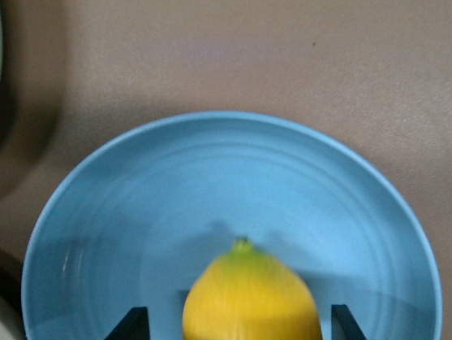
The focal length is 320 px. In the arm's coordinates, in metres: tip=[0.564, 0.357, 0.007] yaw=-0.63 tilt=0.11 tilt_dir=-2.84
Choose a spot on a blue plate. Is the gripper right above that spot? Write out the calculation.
Blue plate: pixel (243, 178)
Going straight down, the gripper lands at: (242, 303)
Offset right in the picture ≈ 0.004 m
Offset up in the picture ≈ 0.070 m
Picture right, in the arm's axes = (cos(yaw), sin(yaw)) = (cos(-0.63), sin(-0.63)) = (0.808, -0.589)
Picture up, in the arm's axes = (-sin(yaw), cos(yaw)) = (0.589, 0.808)
Move = offset right * picture right + offset up * picture up = 0.004 * (0.808, -0.589) + 0.070 * (0.589, 0.808) = (0.044, 0.054) m
Target = tip + move = (0.564, 0.357) + (0.044, 0.054) = (0.608, 0.411) m
Distance to move = sqrt(0.044^2 + 0.054^2) = 0.070 m
Lined up (within 0.02 m)? 0.070 >= 0.02, so no
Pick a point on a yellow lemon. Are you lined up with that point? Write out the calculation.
Yellow lemon: pixel (250, 316)
Going straight down, the gripper lands at: (242, 303)
Offset right in the picture ≈ 0.009 m
Offset up in the picture ≈ 0.024 m, after correcting for the viewing angle (in raw pixels, the point is below the landing spot)
Picture right, in the arm's axes = (cos(yaw), sin(yaw)) = (cos(-0.63), sin(-0.63)) = (0.808, -0.589)
Picture up, in the arm's axes = (-sin(yaw), cos(yaw)) = (0.589, 0.808)
Move = offset right * picture right + offset up * picture up = 0.009 * (0.808, -0.589) + 0.024 * (0.589, 0.808) = (0.021, 0.014) m
Target = tip + move = (0.564, 0.357) + (0.021, 0.014) = (0.585, 0.371) m
Distance to move = sqrt(0.021^2 + 0.014^2) = 0.025 m
Lined up (within 0.02 m)? 0.025 >= 0.02, so no
